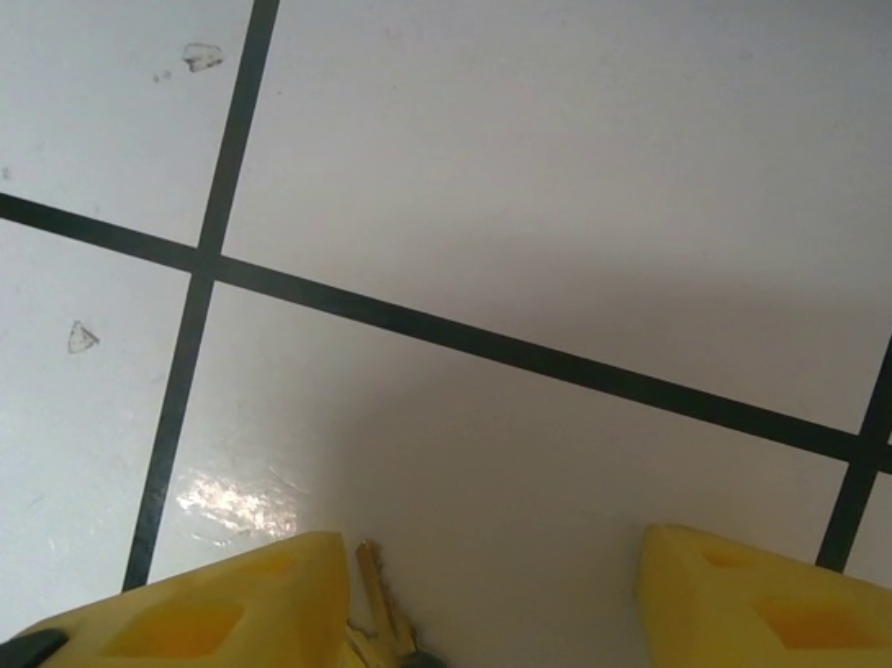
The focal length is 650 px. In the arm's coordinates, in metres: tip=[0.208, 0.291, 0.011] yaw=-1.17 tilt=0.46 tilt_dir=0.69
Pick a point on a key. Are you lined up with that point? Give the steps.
Key: pixel (382, 631)
Going straight down, the gripper lands at: (497, 556)
Gap right in the image ≈ -0.018 m
Gap up in the image ≈ -0.013 m
Image right, in the arm's axes = (cos(yaw), sin(yaw)) = (cos(-1.17), sin(-1.17)) = (0.390, -0.921)
Image up, in the arm's axes = (-sin(yaw), cos(yaw)) = (0.921, 0.390)
Move = gap right * image right + gap up * image up = -0.018 * (0.390, -0.921) + (-0.013) * (0.921, 0.390) = (-0.019, 0.012) m
Goal = tip + move = (0.208, 0.291) + (-0.019, 0.012) = (0.189, 0.303) m
Length of the move = sqrt((-0.019)^2 + 0.012^2) = 0.022 m
Lined up (within 0.02 m)? 0.022 >= 0.02, so no
